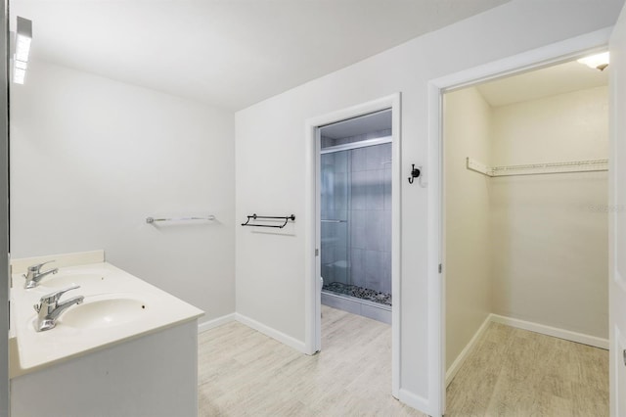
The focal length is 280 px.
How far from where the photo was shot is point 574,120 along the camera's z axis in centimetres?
273

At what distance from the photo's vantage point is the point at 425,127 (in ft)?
5.78

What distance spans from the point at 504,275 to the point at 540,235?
1.88 ft

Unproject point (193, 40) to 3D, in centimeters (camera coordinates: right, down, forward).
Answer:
(-79, -111, 182)

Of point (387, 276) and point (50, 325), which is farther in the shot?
point (387, 276)

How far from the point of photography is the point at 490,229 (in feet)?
10.4

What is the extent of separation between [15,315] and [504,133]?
419cm

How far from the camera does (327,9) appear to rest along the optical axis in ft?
5.05

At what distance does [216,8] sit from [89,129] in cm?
153

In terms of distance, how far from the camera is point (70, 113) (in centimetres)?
214

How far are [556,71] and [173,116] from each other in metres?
3.48

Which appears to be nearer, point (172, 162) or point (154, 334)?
point (154, 334)

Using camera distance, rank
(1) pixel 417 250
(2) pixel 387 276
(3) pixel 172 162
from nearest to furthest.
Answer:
(1) pixel 417 250 → (3) pixel 172 162 → (2) pixel 387 276

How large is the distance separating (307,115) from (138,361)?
2.09 metres

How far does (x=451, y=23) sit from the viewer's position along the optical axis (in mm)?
1652

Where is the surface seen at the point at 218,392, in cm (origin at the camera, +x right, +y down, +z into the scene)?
(-67, 130, 196)

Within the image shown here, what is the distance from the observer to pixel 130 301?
4.70 feet

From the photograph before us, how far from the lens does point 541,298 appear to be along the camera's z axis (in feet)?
9.55

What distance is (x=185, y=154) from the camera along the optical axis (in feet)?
9.16

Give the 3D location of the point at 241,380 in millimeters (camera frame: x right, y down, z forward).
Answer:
(-545, 1301, 2092)

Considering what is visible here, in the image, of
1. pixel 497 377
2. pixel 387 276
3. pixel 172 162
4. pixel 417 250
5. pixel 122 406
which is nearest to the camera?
pixel 122 406

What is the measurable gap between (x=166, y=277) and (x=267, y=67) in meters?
2.12

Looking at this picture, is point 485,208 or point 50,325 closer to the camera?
point 50,325
